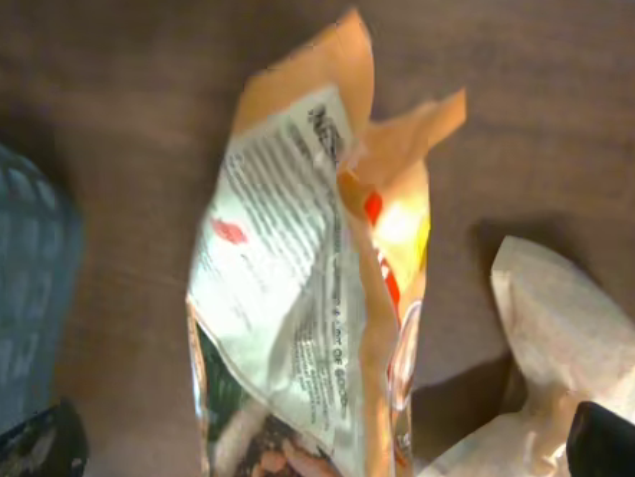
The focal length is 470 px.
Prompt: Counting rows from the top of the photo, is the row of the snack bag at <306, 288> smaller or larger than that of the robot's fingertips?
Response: smaller

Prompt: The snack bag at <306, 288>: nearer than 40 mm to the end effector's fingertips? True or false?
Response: false

